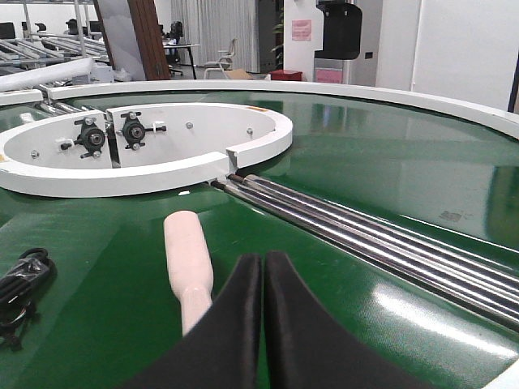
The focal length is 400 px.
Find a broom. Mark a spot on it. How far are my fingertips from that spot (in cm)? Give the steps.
Where the fingertips would meet: pixel (260, 281), depth ≈ 12.0 cm
Broom: pixel (188, 260), depth ≈ 34.7 cm
Ahead = object depth - fingertip depth = 34.7 - 12.0 = 22.7 cm
Right of the fingertips ≈ -6.2 cm
Down from the fingertips ≈ 3.9 cm
Total distance = √(ahead² + right² + down²) = √(22.7² + (-6.2)² + 3.9²) = 23.9 cm
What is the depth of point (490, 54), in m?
2.977
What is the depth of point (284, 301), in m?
0.087
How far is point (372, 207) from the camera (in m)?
0.585
